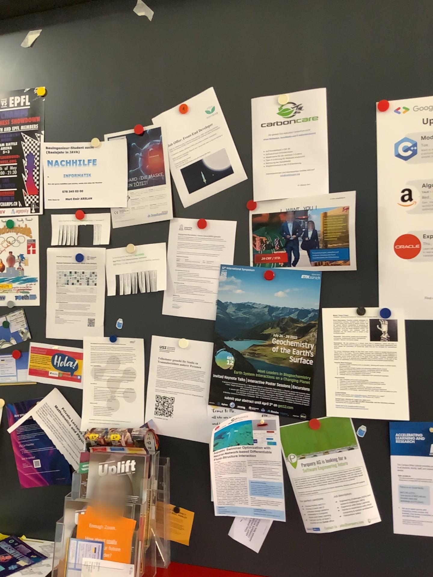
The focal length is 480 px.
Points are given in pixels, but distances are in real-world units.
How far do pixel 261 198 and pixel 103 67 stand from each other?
0.68 metres

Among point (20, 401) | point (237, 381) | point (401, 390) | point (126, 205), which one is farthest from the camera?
point (20, 401)

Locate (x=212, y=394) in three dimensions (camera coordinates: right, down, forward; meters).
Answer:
(-0.01, 0.33, 1.41)

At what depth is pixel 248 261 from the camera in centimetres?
139

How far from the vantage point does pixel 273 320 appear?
1368mm

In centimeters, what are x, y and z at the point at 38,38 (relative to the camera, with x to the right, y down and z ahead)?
(-59, -81, 160)

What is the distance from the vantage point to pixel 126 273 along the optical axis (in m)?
1.50

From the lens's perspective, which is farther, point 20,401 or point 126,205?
point 20,401

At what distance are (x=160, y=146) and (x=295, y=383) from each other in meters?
0.81

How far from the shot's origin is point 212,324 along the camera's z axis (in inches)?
55.8

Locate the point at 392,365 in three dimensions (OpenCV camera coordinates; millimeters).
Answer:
(467, 219, 1270)

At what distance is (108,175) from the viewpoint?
152cm

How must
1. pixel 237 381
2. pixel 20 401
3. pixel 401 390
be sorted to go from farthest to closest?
1. pixel 20 401
2. pixel 237 381
3. pixel 401 390

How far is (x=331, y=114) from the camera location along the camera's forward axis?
52.2 inches

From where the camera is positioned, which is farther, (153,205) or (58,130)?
(58,130)

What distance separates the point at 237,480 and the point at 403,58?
125 centimetres

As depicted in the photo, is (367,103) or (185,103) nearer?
(367,103)

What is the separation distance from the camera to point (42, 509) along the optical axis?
1574mm

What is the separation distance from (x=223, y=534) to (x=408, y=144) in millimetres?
1208

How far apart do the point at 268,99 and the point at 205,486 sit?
115 centimetres

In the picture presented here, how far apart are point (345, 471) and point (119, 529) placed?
0.63 meters

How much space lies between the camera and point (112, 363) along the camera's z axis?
151 centimetres

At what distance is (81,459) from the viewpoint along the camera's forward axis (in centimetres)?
150
